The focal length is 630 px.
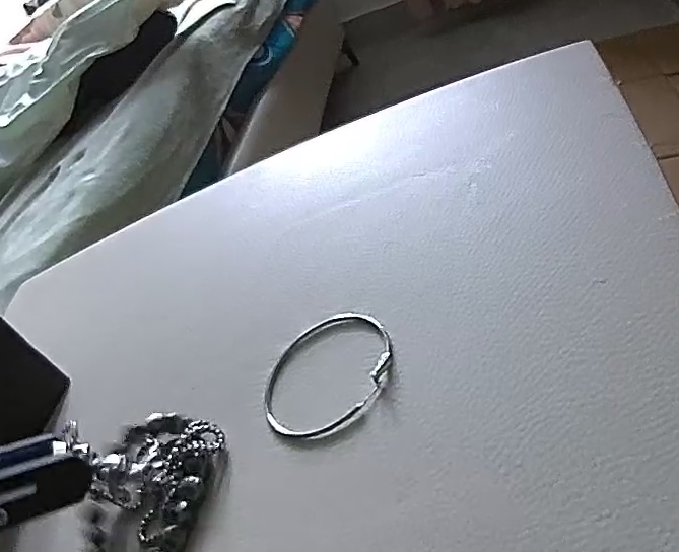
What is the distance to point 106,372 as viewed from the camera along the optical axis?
291 millimetres

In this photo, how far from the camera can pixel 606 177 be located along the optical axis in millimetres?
207

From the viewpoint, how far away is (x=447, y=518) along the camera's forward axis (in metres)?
0.147

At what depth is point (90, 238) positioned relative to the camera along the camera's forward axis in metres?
0.563

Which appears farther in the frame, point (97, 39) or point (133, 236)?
point (97, 39)

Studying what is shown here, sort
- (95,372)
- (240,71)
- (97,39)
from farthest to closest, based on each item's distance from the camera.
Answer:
(240,71) → (97,39) → (95,372)

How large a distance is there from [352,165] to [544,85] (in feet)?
0.325

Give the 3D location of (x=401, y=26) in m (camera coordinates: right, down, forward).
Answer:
(0.159, -0.727, 1.702)

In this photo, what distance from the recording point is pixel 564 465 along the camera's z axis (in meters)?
0.140

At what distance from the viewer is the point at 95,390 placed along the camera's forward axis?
0.936 feet

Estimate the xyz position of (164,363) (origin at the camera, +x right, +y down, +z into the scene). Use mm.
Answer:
(-77, 36, 267)

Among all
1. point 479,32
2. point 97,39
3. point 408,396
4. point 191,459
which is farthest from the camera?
point 479,32

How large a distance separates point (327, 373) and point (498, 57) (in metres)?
1.302

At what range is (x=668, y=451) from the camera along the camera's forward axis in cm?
12.7

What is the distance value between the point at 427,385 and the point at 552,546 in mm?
67

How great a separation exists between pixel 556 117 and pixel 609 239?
8.6 centimetres

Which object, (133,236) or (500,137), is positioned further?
(133,236)

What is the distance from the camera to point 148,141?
0.691 m

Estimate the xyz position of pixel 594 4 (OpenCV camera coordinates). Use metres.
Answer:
(0.592, -0.701, 1.355)

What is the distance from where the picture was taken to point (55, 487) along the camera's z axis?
0.601 feet

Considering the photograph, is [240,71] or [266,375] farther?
[240,71]

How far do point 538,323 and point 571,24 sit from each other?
1385mm

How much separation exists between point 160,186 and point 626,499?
0.639m
